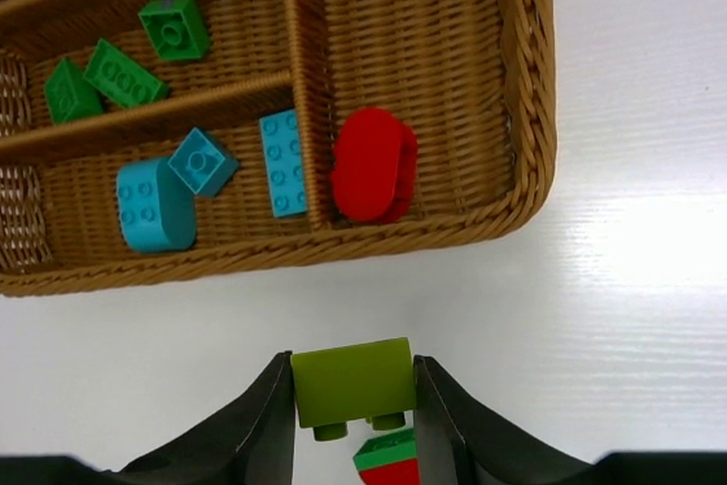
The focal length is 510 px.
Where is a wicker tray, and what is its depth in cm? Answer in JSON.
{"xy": [452, 55], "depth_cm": 29.9}
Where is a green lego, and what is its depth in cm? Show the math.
Pixel: (349, 383)
Edge pixels: (348, 346), (359, 418)
Size in the image = sqrt((359 - 348)^2 + (418 - 346)^2) = 73 px
Physical size ≈ 1.9 cm
Depth = focal length * physical size / size in the image = 510 * 1.9 / 73 = 13.3 cm
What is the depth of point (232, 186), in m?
0.354
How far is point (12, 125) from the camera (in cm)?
38.7
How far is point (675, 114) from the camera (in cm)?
27.4
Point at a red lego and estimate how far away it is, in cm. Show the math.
Pixel: (375, 171)
Edge pixels: (336, 160), (415, 170)
Size in the image = sqrt((415 - 336)^2 + (170 - 160)^2) = 80 px
Physical size ≈ 4.6 cm
Depth = focal length * physical size / size in the image = 510 * 4.6 / 80 = 29.3 cm
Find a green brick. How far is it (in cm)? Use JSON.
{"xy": [73, 100], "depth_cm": 35.8}
